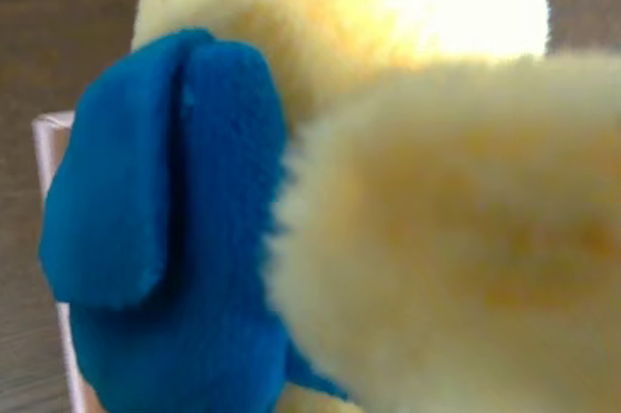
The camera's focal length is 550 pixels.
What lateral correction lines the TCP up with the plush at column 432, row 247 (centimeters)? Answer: Looks like 1.6 centimeters to the right.
